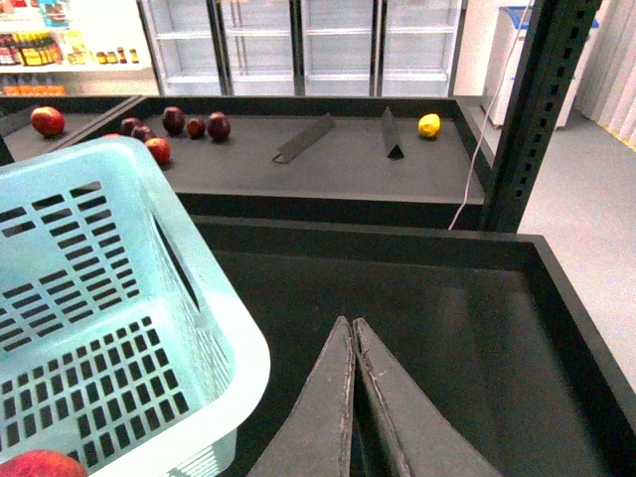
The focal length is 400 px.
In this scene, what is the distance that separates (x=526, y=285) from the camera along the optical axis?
72.6cm

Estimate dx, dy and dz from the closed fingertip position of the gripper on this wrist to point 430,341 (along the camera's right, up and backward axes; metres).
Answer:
(0.171, -0.134, -0.528)

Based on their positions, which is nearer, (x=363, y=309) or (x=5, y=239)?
(x=5, y=239)

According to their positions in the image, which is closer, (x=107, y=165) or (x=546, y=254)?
(x=107, y=165)

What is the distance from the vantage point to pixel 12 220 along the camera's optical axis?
1.025 ft

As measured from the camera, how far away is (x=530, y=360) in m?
0.59

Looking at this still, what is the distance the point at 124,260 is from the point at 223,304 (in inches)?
9.51

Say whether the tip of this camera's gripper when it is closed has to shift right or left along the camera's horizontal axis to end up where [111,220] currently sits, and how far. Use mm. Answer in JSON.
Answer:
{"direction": "left", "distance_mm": 200}

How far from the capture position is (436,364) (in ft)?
1.94

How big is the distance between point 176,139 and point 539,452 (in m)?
1.27

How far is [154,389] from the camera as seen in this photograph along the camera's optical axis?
0.40 meters

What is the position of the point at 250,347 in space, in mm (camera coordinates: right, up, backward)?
(-35, -54, -206)

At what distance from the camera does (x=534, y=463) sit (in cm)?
46.9

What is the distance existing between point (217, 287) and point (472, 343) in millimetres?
513

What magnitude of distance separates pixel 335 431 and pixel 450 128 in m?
1.44

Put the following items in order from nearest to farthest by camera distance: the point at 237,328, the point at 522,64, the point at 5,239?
the point at 237,328 → the point at 5,239 → the point at 522,64

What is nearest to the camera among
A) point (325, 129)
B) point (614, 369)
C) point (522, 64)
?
point (614, 369)

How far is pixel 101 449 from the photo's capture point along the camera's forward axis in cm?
35.5

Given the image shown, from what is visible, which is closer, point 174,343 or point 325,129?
point 174,343

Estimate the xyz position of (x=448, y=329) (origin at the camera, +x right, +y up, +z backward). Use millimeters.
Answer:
(214, -141, -647)

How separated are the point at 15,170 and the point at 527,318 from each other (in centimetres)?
71.2

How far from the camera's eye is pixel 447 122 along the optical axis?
141.7 centimetres

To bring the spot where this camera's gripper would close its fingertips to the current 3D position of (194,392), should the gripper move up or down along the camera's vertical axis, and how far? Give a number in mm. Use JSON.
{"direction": "down", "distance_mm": 126}

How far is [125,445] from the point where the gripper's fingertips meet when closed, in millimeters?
361

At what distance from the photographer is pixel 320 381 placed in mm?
74

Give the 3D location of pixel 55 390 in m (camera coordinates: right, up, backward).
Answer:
(-0.263, -0.147, -0.391)

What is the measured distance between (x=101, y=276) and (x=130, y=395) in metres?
0.12
